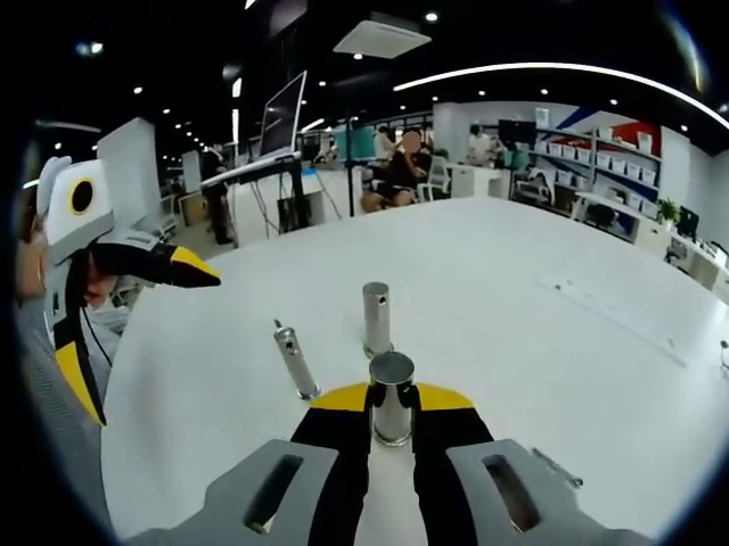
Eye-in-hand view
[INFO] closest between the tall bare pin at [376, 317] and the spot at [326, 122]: The tall bare pin at [376, 317]
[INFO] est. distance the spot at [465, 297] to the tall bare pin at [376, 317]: 13.8 cm
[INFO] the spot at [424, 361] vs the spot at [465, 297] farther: The spot at [465, 297]
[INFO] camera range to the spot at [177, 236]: 340.3 cm
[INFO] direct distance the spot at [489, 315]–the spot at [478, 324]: 2.1 cm
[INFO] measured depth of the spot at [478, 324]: 22.4 cm
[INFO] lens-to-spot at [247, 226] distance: 164.9 cm
